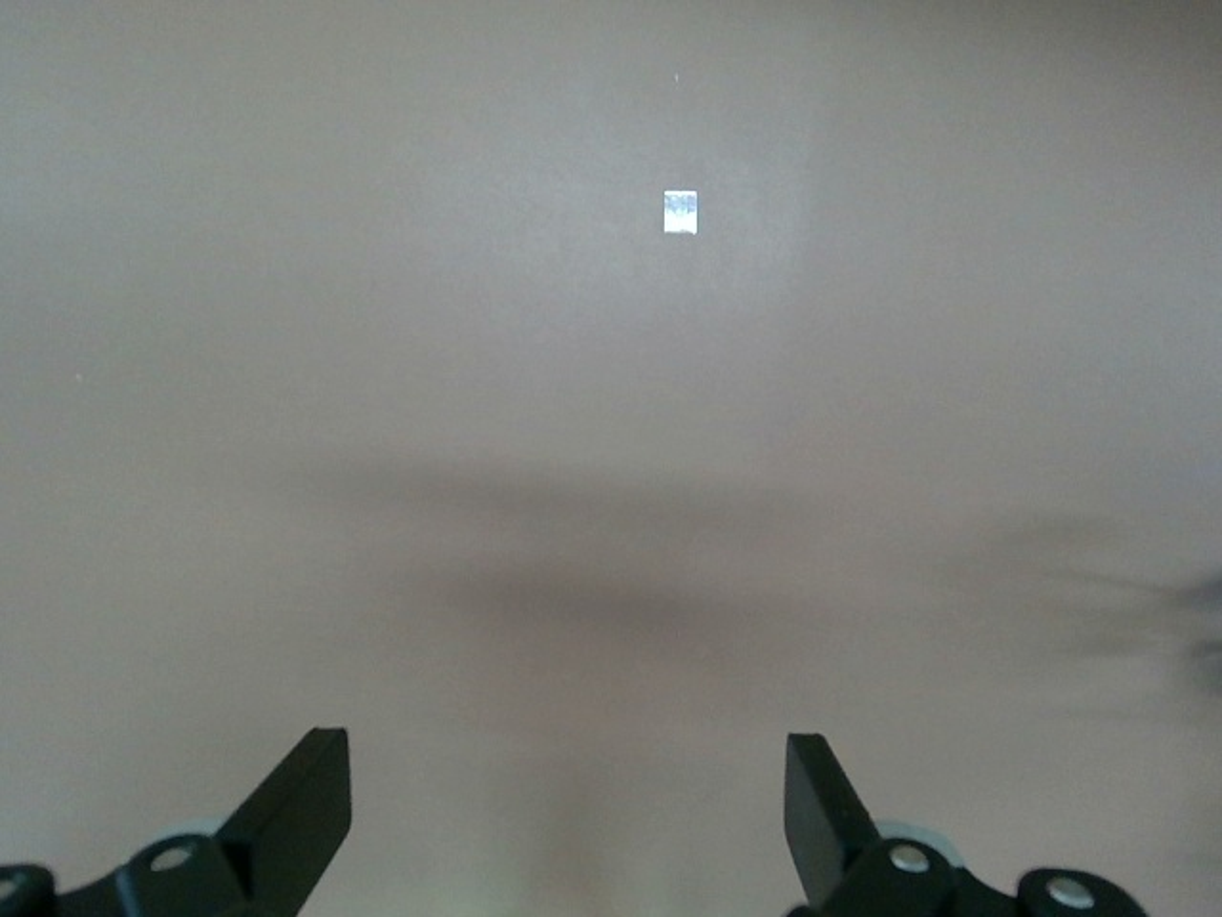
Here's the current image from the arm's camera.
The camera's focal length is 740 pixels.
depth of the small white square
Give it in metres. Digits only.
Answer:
0.547
